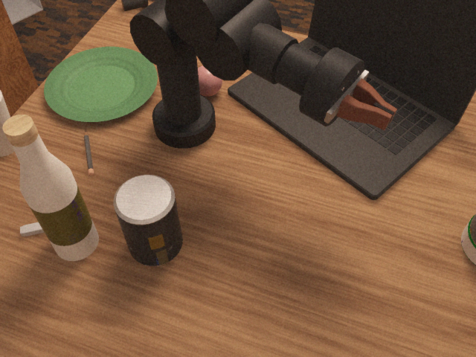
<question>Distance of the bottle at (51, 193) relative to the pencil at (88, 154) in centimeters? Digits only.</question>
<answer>22.5</answer>
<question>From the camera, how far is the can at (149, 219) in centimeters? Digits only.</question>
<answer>58.6</answer>
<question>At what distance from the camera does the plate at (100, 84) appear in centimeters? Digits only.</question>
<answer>88.7</answer>
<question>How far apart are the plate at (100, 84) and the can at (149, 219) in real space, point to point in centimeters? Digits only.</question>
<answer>39.5</answer>
